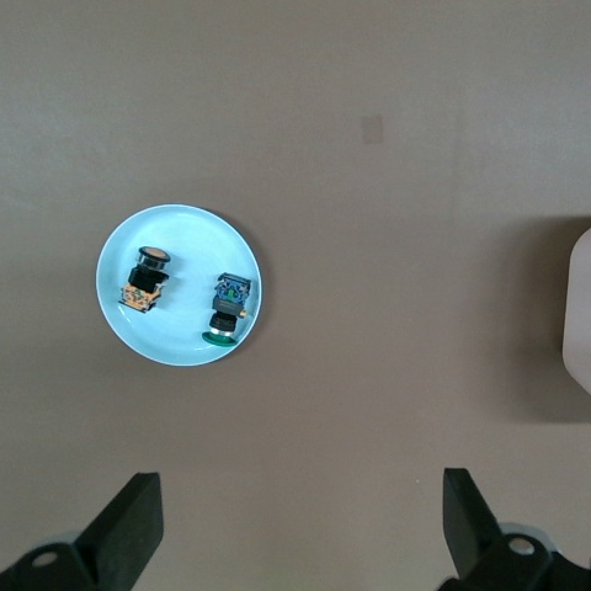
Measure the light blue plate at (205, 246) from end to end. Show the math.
Actual size ≈ 18.4 cm
Endpoints: (96, 285), (260, 285)
Size in pixels = 260 − 96 = 164 px
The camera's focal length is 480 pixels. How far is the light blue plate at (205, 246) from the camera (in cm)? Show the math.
Distance = focal length × actual size ÷ size in pixels = 480 × 18.4 ÷ 164 = 53.9 cm
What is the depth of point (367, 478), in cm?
61.1
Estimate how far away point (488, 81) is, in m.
0.510
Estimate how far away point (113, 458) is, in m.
0.599
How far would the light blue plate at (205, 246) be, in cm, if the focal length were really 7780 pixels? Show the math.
Distance = focal length × actual size ÷ size in pixels = 7780 × 18.4 ÷ 164 = 872.9 cm
